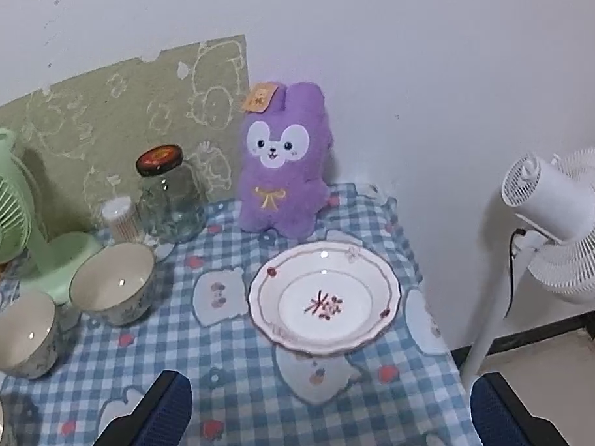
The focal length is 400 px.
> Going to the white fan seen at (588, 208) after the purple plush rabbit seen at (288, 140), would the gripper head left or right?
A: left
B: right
B
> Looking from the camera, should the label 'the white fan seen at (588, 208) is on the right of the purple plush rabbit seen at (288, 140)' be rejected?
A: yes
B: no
B
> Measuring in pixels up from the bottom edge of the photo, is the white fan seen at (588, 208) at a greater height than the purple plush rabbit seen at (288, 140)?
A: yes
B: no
B
